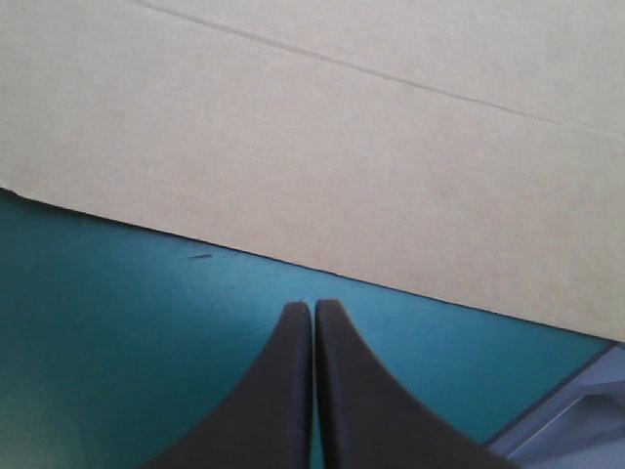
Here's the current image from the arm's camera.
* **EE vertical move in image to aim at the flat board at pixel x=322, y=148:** up
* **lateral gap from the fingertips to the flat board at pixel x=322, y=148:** 0.6 centimetres right
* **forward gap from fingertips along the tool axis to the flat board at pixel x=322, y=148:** 11.8 centimetres
